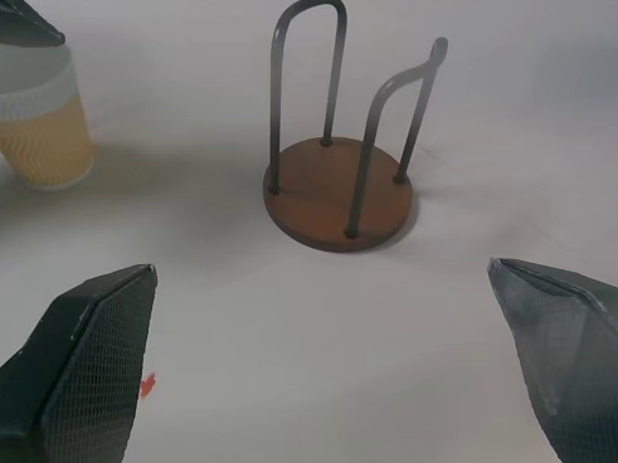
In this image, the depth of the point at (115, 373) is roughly 8 centimetres.
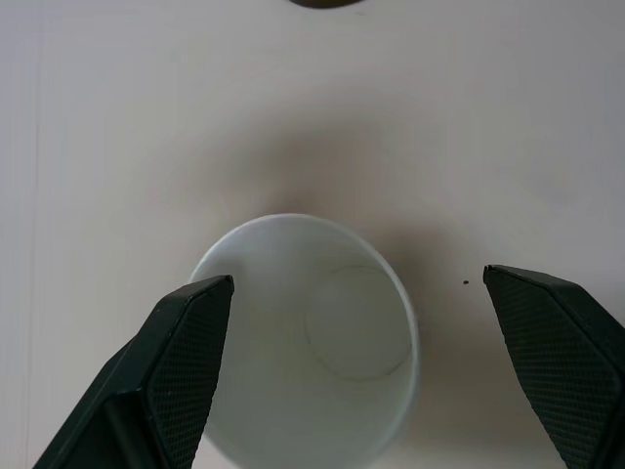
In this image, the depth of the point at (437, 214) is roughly 17 centimetres.
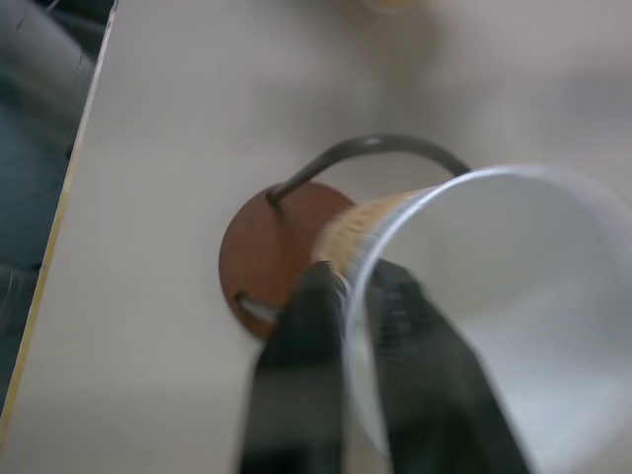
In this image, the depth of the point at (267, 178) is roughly 25 centimetres.
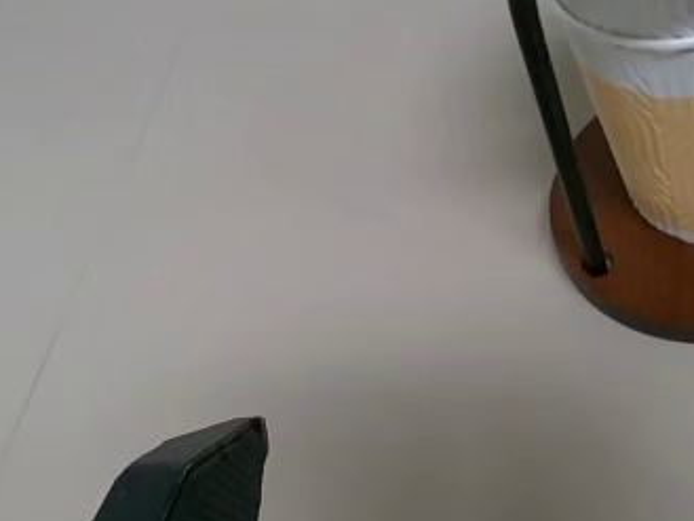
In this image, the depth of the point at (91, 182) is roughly 38 centimetres.
